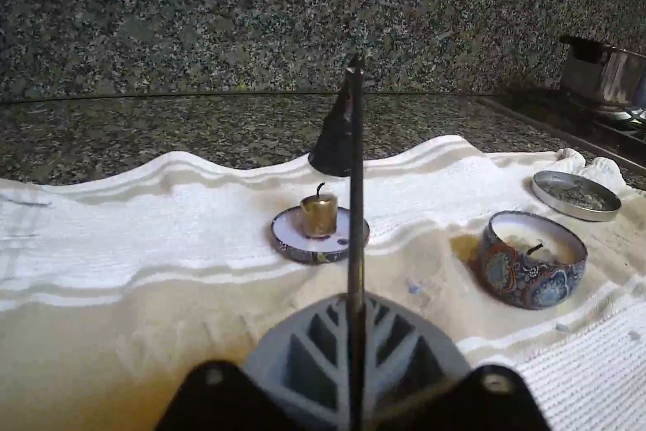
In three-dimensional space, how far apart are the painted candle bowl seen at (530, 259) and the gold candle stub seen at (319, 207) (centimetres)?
Straight line: 12.1 cm.
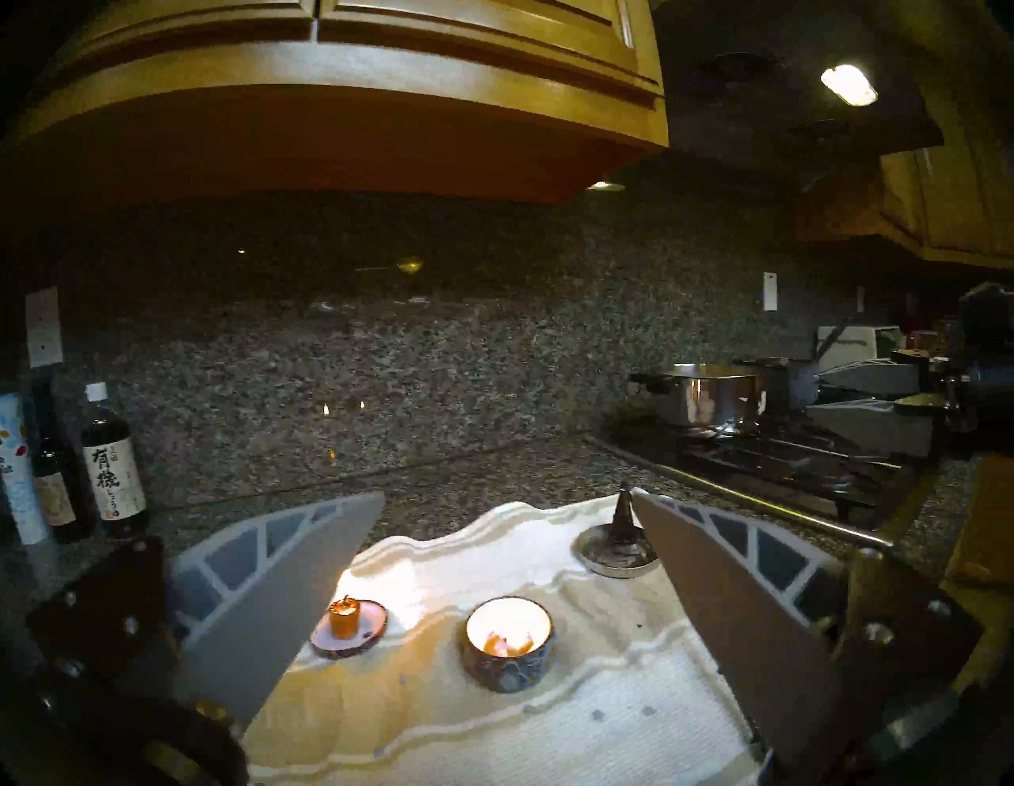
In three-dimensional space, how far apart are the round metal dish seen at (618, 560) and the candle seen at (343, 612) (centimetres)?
Straight line: 24.3 cm.
